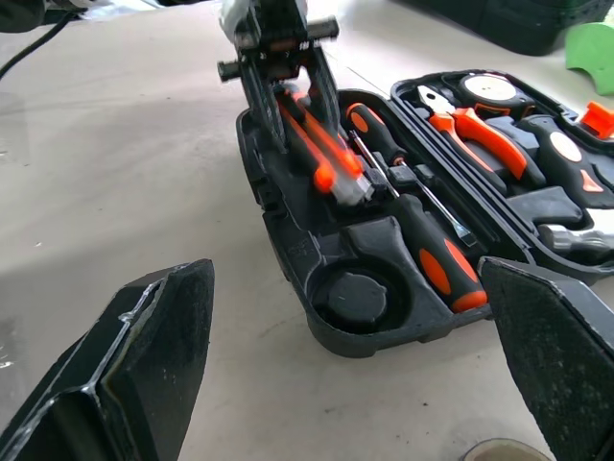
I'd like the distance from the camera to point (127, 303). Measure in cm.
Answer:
6.9 cm
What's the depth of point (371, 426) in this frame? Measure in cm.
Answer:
18.3 cm
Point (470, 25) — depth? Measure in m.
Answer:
0.479 m
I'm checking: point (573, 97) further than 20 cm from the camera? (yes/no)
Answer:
yes
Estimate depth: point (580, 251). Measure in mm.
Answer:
221 mm
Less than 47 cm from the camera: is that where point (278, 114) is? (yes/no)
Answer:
yes
